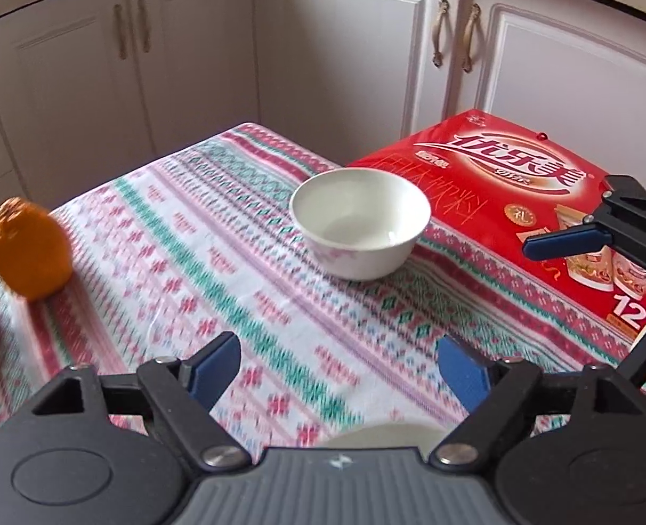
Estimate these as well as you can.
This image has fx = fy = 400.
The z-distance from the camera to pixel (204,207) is 0.395m.
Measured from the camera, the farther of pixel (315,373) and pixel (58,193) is pixel (58,193).
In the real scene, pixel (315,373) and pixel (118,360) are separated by 0.149m, point to point.
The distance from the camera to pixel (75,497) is 0.042m.
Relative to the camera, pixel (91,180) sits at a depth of 0.900m.
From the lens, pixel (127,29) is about 0.746m away.
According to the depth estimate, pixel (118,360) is 0.264m from the camera.
